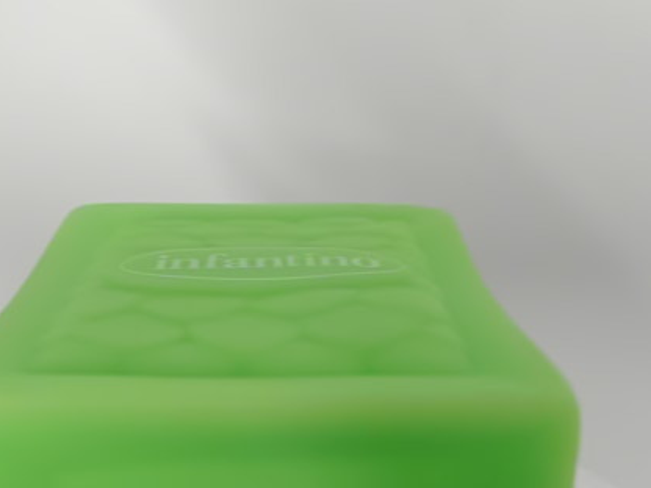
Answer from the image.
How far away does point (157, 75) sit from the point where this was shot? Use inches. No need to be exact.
7 in
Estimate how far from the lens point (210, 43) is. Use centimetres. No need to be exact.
19 cm
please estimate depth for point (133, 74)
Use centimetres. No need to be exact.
19 cm
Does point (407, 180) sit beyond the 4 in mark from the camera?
yes
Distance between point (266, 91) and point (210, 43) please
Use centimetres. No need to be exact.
2 cm
